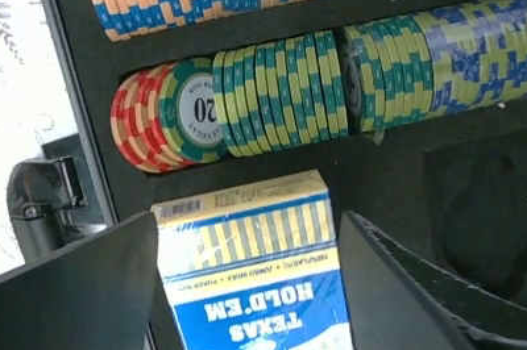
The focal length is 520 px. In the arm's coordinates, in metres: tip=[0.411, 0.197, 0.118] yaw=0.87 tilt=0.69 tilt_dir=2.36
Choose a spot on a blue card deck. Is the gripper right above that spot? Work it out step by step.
Blue card deck: pixel (257, 309)
Where the gripper would land: (240, 191)
Offset right in the picture ≈ 0.006 m
Offset up in the picture ≈ -0.047 m
Picture right, in the arm's axes = (cos(yaw), sin(yaw)) = (cos(0.87), sin(0.87)) = (0.645, 0.764)
Picture up, in the arm's axes = (-sin(yaw), cos(yaw)) = (-0.764, 0.645)
Move = offset right * picture right + offset up * picture up = 0.006 * (0.645, 0.764) + (-0.047) * (-0.764, 0.645) = (0.040, -0.026) m
Goal = tip + move = (0.411, 0.197) + (0.040, -0.026) = (0.451, 0.171) m
Length of the move = sqrt(0.040^2 + (-0.026)^2) = 0.048 m
Lined up (within 0.02 m)? 0.048 >= 0.02, so no
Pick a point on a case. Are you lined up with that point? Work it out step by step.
Case: pixel (521, 230)
Where the gripper would land: (240, 191)
Offset right in the picture ≈ 0.116 m
Offset up in the picture ≈ -0.023 m
Picture right, in the arm's axes = (cos(yaw), sin(yaw)) = (cos(0.87), sin(0.87)) = (0.645, 0.764)
Picture up, in the arm's axes = (-sin(yaw), cos(yaw)) = (-0.764, 0.645)
Move = offset right * picture right + offset up * picture up = 0.116 * (0.645, 0.764) + (-0.023) * (-0.764, 0.645) = (0.092, 0.074) m
Goal = tip + move = (0.411, 0.197) + (0.092, 0.074) = (0.503, 0.271) m
Length of the move = sqrt(0.092^2 + 0.074^2) = 0.118 m
Lined up (within 0.02 m)? 0.118 >= 0.02, so no
